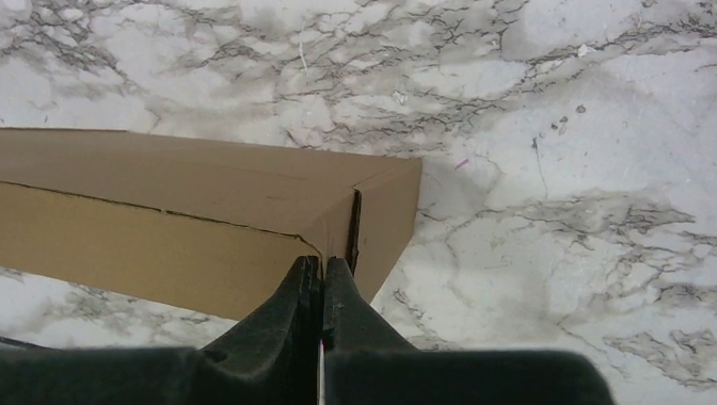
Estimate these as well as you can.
Prompt: How much distance separates the camera from the surface at 306,326 (mm)? Format: JSON
Response: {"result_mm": 88}

Prompt: What's the camera's distance to the surface at 248,386 (mm)? Format: JSON
Response: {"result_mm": 41}

Prompt: Does the camera see the surface at 265,100 from a shorter distance than the surface at 256,277? Format: JSON
Response: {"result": false}

